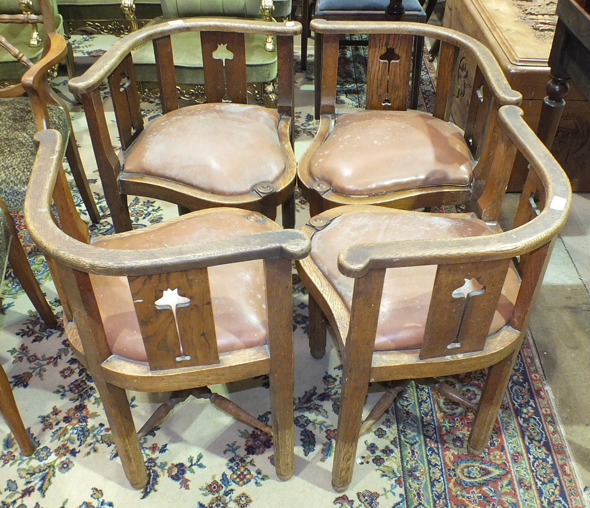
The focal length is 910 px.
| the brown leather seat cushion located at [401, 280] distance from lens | 189cm |
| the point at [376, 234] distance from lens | 201cm |
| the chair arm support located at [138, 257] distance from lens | 162cm |
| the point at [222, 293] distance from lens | 189cm |
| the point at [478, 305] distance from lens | 177cm |
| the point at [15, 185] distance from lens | 237cm |
